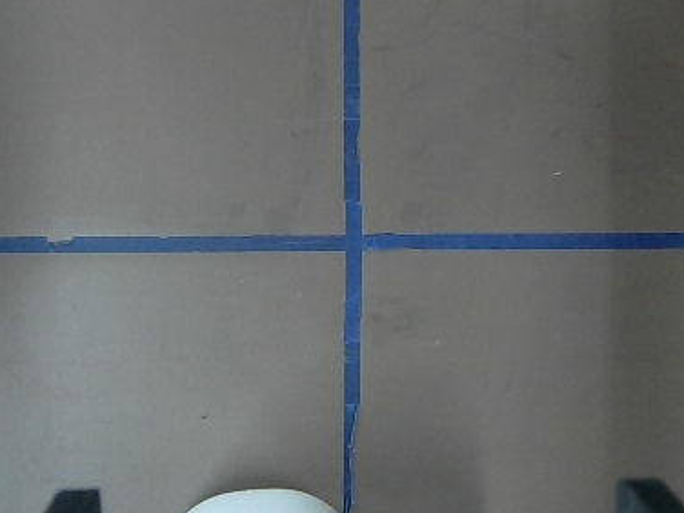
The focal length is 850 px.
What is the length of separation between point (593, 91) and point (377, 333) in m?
0.198

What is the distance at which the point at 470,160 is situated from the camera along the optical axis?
519 mm

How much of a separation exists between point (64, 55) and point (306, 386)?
0.825 ft

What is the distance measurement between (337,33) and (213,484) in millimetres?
290

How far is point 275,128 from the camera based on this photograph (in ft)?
1.674

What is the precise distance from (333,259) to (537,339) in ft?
0.444

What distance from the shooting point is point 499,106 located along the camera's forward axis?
51.5 cm

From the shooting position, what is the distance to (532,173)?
52.2 cm

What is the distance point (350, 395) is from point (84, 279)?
18.0 cm

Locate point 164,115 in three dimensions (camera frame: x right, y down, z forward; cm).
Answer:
(-10.8, -8.6, 50.6)

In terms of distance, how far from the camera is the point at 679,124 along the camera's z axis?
0.522m

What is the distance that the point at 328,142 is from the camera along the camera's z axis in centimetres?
51.3

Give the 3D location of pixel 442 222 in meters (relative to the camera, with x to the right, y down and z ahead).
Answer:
(0.062, -0.021, 0.523)

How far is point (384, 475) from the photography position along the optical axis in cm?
54.2

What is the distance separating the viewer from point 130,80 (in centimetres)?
50.2

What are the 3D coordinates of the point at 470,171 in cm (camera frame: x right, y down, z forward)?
(7.8, -5.2, 52.0)

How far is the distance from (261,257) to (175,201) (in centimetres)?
6.3

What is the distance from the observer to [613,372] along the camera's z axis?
540mm
